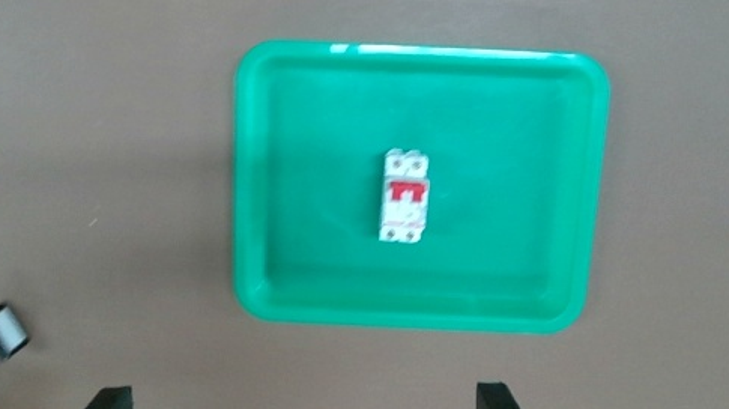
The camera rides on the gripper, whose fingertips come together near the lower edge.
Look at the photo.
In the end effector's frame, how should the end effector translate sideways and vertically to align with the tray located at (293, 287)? Move the gripper 3.4cm to the left and 9.2cm down.
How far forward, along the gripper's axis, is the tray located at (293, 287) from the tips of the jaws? I'd say 40.6cm.
